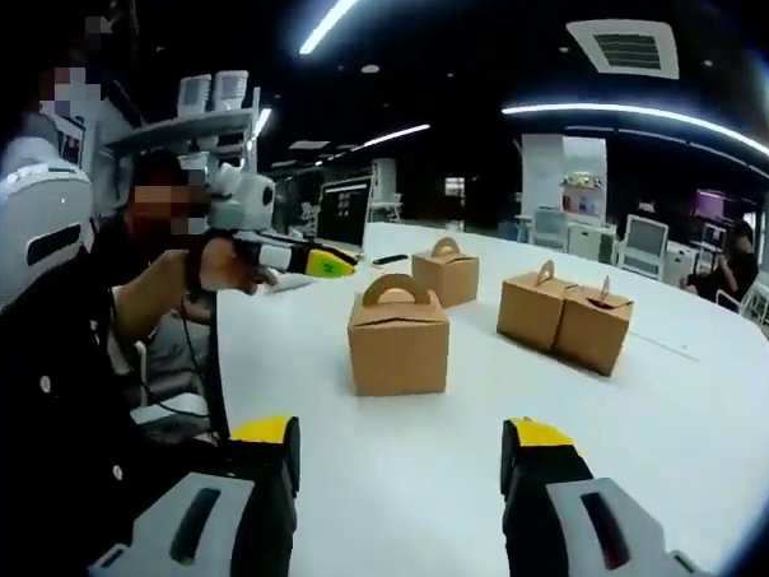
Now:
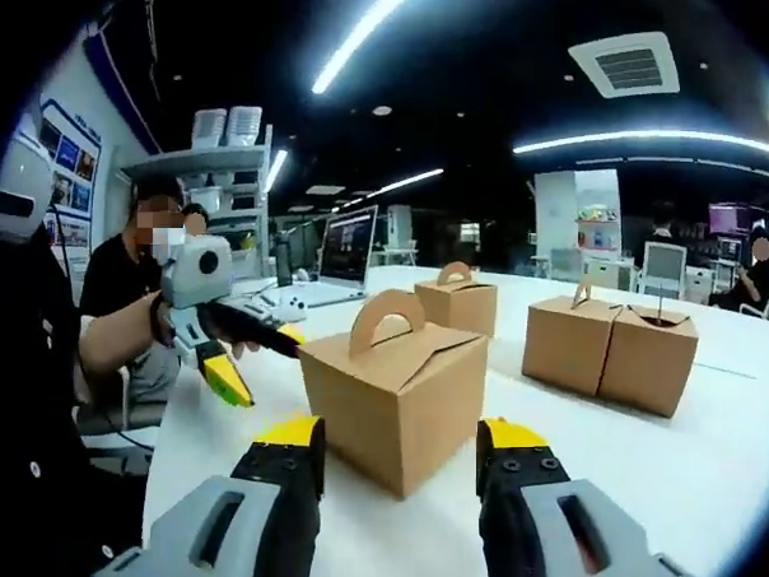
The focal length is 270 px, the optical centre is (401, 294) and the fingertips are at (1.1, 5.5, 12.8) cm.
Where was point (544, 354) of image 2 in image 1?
[512, 318]
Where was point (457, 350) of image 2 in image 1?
[446, 317]
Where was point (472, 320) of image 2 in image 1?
[459, 286]
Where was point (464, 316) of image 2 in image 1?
[452, 283]
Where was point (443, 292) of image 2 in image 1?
[437, 264]
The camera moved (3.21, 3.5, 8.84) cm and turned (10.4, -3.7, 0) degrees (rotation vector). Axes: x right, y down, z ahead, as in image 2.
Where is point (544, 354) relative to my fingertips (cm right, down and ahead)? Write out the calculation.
Match in image 1: (512, 318)
Lens distortion: too large to triangulate
Estimated depth ~ 25.7 cm
Right of the camera ~ 15.5 cm
Down from the camera ~ 6.5 cm
From the fingertips = (right, down, depth) - fingertips = (15.5, 6.5, 25.7) - (1.1, 5.5, 12.8) = (14.4, 1.0, 12.9) cm
Between the fingers? no
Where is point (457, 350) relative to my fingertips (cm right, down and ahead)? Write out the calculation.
Match in image 1: (446, 317)
Lens distortion: too large to triangulate
Estimated depth ~ 15.9 cm
Right of the camera = (x - centre x) * depth / focal length = (457 - 401) * 15.9 / 270 = 3.3 cm
Down from the camera = (y - centre y) * depth / focal length = (350 - 294) * 15.9 / 270 = 3.3 cm
From the fingertips = (right, down, depth) - fingertips = (3.3, 3.3, 15.9) - (1.1, 5.5, 12.8) = (2.2, -2.2, 3.1) cm
Between the fingers? no
